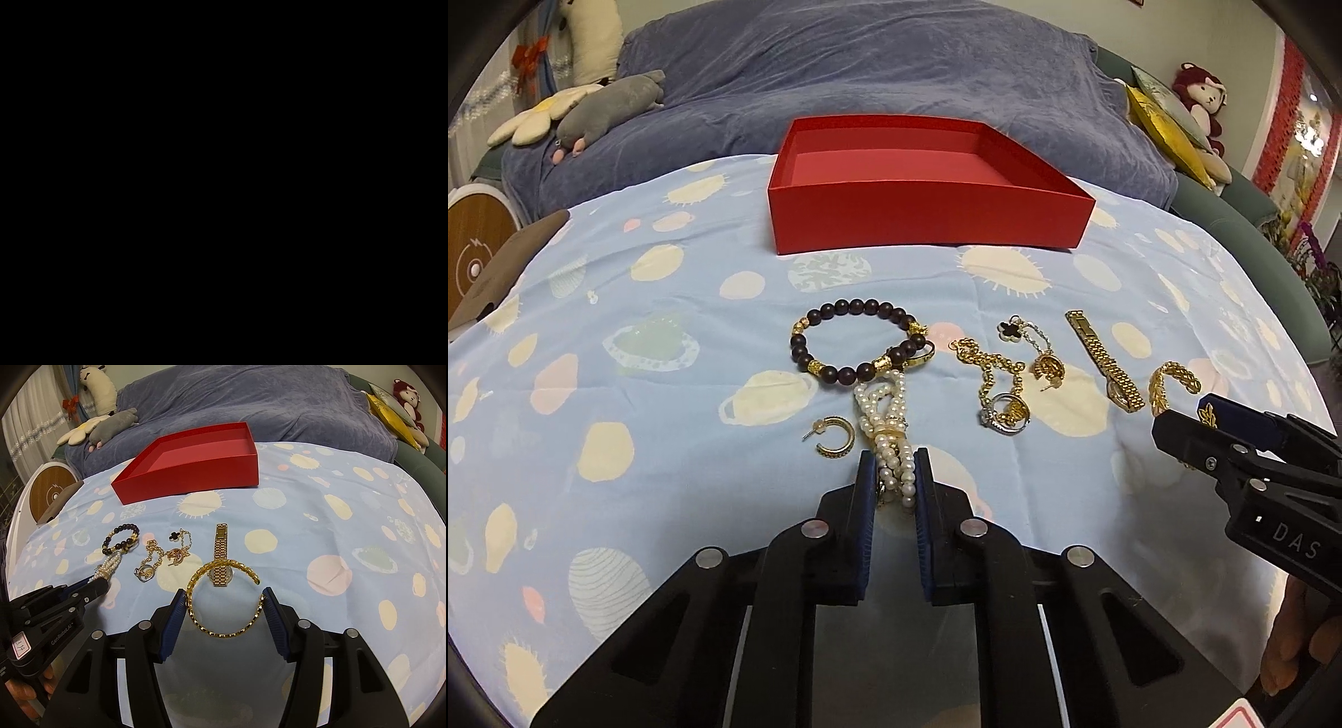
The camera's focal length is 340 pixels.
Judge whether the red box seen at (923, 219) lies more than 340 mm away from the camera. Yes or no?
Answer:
no
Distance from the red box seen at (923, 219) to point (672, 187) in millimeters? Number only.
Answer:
291
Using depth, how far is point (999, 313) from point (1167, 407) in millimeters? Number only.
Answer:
108
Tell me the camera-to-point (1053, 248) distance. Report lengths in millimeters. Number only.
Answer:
251
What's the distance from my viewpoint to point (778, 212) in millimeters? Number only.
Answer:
187
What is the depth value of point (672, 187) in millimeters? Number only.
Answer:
278
